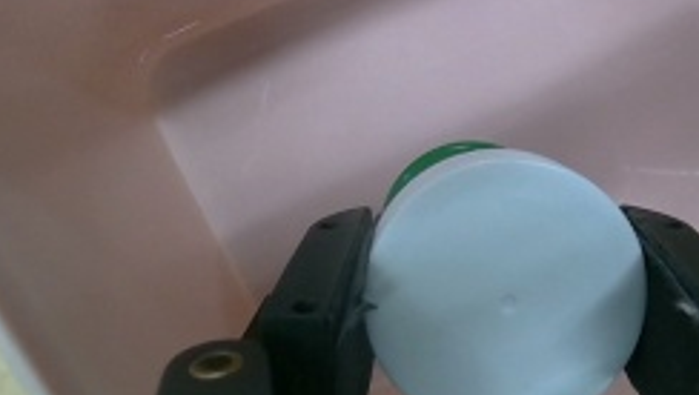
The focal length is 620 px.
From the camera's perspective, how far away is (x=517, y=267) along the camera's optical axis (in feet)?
0.283

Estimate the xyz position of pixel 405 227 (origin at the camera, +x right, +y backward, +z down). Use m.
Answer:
(0.008, -0.088, 0.004)

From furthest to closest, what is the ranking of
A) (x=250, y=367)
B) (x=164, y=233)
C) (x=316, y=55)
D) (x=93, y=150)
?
(x=316, y=55), (x=164, y=233), (x=93, y=150), (x=250, y=367)

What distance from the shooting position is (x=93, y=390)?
11.5 cm

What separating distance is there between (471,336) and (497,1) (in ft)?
0.537

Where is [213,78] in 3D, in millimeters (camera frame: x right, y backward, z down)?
(-45, -220, -40)

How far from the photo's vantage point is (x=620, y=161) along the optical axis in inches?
9.08

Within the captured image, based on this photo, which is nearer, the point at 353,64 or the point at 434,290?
the point at 434,290

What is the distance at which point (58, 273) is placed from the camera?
4.82 inches

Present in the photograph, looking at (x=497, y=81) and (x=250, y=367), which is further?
(x=497, y=81)

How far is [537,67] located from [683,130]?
0.215ft

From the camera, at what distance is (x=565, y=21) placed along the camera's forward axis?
0.727 feet

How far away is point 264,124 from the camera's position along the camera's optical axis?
22.3 centimetres

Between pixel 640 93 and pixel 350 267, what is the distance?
18.4 cm

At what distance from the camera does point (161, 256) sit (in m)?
0.177

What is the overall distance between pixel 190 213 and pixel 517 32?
132mm

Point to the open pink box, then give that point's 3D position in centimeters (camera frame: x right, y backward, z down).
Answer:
[118,47], at (-7.4, -21.5, -4.9)

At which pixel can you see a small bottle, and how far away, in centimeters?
(502, 290), 8.7 centimeters

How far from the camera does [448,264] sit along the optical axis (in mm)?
88
